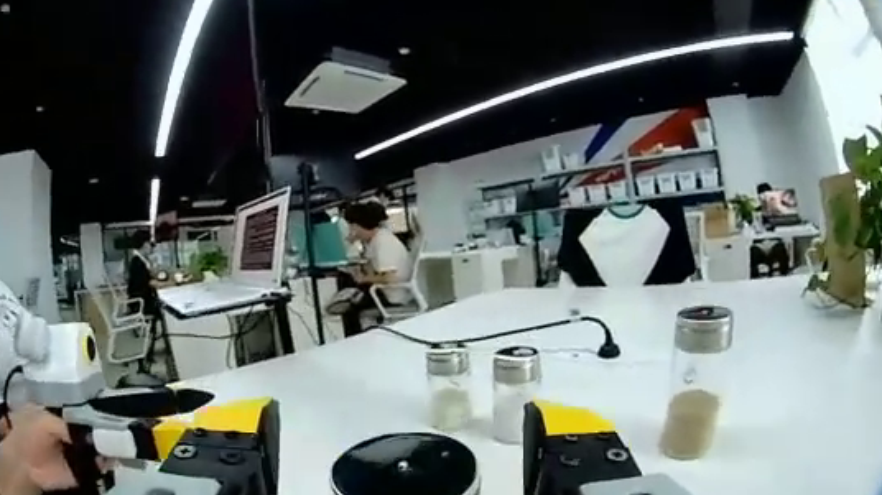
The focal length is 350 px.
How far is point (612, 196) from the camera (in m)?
4.171
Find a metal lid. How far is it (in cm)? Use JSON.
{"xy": [407, 490], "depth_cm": 9.4}
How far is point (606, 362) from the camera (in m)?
0.411
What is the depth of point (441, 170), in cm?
564.7
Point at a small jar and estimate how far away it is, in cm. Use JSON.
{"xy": [515, 364], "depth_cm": 28.1}
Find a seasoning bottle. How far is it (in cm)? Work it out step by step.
Location: (446, 359)
Opposite edges: (429, 388), (469, 386)
Apparent size = sqrt((469 - 429)^2 + (388 - 386)^2) = 40 px
Real size ≈ 4.0 cm
Depth = focal length * real size / apparent size = 350 * 4.0 / 40 = 35.0 cm
